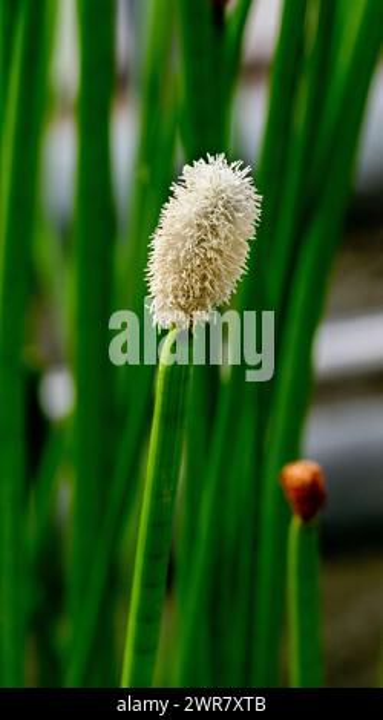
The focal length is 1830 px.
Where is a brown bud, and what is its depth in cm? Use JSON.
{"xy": [304, 487], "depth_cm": 29.4}
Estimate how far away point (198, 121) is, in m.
0.33
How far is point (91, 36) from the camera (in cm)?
33.3
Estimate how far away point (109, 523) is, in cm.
36.5
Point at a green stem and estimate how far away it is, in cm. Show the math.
Location: (155, 521)
Opposite edges: (137, 684), (176, 331)
Apparent size = √((176 − 137)² + (684 − 331)²) = 355 px
Actual size ≈ 5.2 cm
Depth = focal length × actual size / apparent size = 1830 × 5.2 / 355 = 26.8 cm
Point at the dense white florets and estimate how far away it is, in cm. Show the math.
Location: (201, 241)
Opposite edges: (169, 327), (229, 164)
Apparent size = √((229 − 169)² + (327 − 164)²) = 174 px
Actual size ≈ 2.3 cm
Depth = focal length × actual size / apparent size = 1830 × 2.3 / 174 = 24.2 cm
